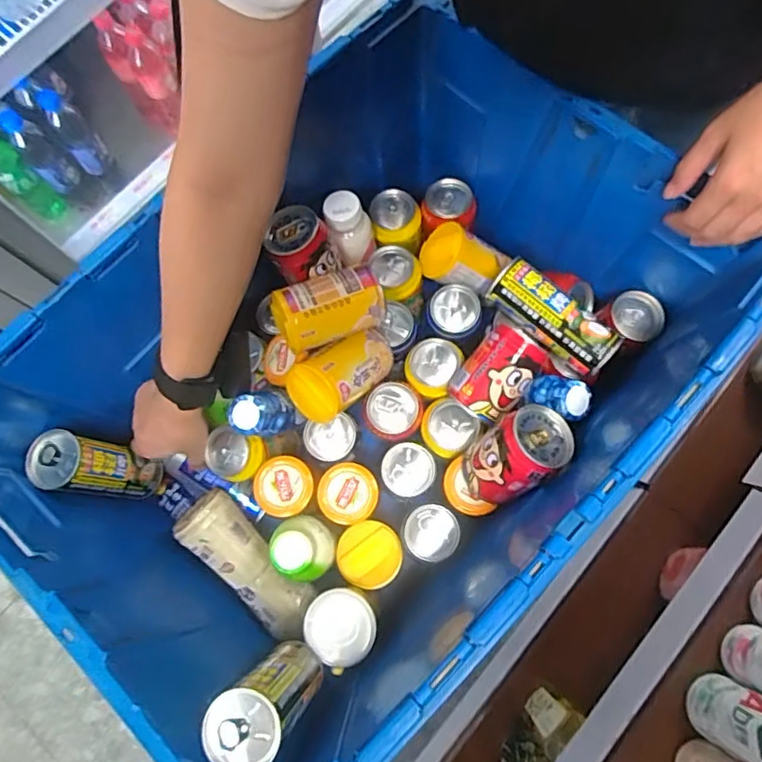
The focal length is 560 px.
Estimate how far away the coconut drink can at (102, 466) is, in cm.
56.4
